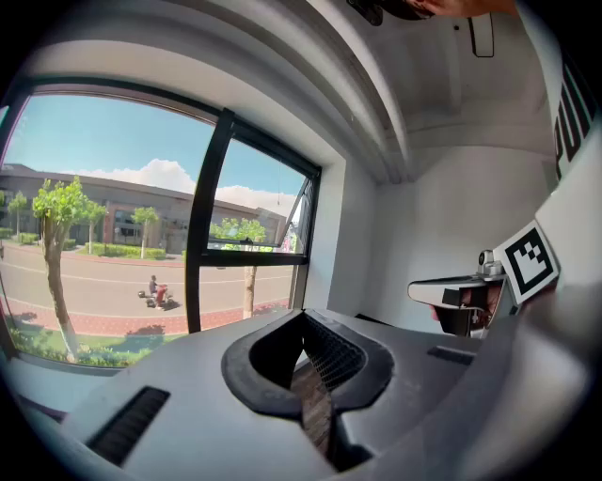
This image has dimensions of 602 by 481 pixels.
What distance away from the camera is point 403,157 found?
44.83 inches

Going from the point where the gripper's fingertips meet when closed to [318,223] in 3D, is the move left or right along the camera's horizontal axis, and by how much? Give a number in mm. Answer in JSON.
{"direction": "right", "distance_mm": 140}

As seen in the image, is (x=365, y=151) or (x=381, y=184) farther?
(x=381, y=184)

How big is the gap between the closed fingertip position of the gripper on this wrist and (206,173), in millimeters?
826

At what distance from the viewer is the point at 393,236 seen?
165.3 cm

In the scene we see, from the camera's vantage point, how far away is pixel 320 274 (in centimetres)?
117.8

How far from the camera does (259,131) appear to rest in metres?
0.808

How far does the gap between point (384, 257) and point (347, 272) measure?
75.2cm

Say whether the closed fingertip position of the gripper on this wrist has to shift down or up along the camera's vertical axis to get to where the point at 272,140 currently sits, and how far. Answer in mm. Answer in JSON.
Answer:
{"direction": "up", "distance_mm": 779}

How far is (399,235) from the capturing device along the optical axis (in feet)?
5.274

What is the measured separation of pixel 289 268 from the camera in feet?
4.145

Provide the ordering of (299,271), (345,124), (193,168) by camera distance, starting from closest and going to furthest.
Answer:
(193,168) < (345,124) < (299,271)

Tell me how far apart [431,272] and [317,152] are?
1797 millimetres

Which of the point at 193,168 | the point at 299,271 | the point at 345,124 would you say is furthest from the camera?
the point at 299,271

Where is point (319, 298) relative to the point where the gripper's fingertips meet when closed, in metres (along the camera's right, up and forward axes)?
(0.143, -0.440, 1.050)

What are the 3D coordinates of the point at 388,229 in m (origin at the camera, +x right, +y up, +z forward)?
(1.149, 0.147, 1.698)

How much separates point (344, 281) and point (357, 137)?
1320 millimetres

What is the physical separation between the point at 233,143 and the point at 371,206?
5.283 ft

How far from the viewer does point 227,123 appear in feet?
2.078

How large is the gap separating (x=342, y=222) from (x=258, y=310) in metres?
1.006

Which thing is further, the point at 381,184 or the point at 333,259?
the point at 381,184

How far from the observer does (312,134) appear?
0.827 metres

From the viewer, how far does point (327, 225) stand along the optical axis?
3.847 ft

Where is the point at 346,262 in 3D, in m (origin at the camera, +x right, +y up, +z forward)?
(0.415, -0.202, 1.268)

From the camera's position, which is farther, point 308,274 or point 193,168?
point 308,274

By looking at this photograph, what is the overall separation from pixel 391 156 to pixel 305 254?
1328 mm

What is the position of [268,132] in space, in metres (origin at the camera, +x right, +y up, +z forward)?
(-0.231, 0.758, 0.841)
